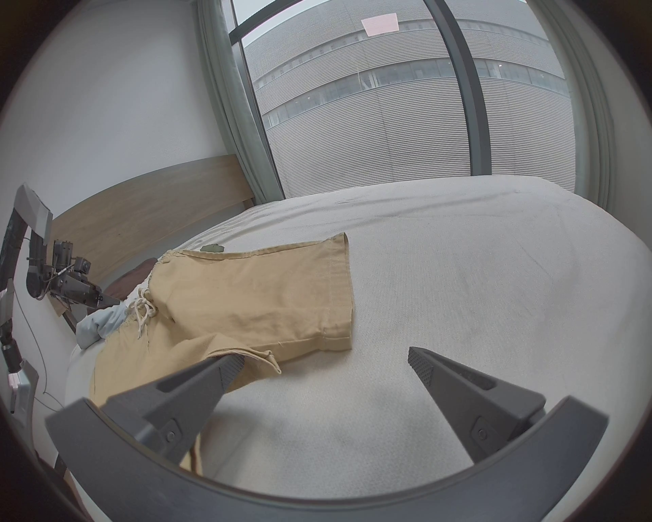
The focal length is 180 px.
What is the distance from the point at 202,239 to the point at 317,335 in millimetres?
892

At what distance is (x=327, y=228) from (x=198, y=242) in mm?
690

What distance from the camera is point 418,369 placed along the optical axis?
7.8 cm

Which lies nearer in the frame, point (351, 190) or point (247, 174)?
point (351, 190)

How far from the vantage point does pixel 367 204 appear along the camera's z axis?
517 mm

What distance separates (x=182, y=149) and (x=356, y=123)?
3.834 feet

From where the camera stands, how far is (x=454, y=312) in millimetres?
130

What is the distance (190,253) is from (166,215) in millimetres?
702

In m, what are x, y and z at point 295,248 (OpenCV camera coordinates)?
(-0.059, -0.024, 0.339)

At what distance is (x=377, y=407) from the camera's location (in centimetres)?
8.8

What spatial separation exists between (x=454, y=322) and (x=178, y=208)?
1.270 metres

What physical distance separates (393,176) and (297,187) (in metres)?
0.690

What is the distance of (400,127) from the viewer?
2.744ft

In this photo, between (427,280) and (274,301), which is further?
(274,301)

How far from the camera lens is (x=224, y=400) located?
0.362ft

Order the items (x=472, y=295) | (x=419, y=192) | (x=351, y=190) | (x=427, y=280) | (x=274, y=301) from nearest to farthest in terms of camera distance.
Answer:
1. (x=472, y=295)
2. (x=427, y=280)
3. (x=274, y=301)
4. (x=419, y=192)
5. (x=351, y=190)

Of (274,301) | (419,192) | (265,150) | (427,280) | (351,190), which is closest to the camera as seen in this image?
(427,280)

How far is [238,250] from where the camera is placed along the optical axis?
0.449 metres

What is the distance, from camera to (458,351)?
100mm

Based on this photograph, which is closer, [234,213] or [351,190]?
[351,190]

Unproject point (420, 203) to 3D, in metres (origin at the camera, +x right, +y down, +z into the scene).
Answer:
(0.246, -0.149, 0.410)

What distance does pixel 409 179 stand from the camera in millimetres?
965

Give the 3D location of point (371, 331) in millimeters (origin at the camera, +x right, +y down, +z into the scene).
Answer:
(40, 60, 142)
